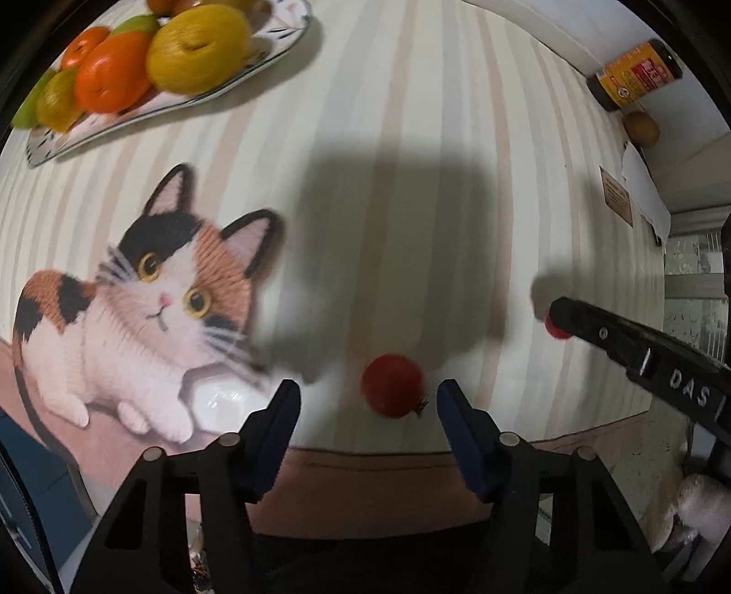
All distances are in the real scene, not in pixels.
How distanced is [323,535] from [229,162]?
24.4 centimetres

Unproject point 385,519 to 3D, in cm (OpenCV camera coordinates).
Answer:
(1.2, 14.4, 15.4)

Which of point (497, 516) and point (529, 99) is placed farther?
point (529, 99)

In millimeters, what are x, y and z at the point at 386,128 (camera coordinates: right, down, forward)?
(11, -112, 146)

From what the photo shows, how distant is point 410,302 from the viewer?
0.151 meters

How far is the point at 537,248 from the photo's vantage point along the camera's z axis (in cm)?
17.0

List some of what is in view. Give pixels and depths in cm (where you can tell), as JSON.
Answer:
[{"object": "white plate", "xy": [274, 46]}, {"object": "dark bottle", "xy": [635, 73]}, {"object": "red cherry tomato", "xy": [393, 384], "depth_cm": 12.7}, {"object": "brown round fruit", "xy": [642, 129]}]

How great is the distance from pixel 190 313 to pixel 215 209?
0.188 ft

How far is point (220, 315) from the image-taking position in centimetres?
13.2

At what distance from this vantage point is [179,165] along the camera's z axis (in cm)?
12.2

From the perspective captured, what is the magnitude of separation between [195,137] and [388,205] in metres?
0.128

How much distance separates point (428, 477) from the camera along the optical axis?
158 millimetres

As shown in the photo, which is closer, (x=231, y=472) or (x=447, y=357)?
(x=231, y=472)

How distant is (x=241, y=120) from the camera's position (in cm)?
12.8

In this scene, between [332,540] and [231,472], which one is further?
[332,540]

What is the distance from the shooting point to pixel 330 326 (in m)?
0.143

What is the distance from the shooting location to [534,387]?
173 millimetres

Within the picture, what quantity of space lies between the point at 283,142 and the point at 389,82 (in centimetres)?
8.8
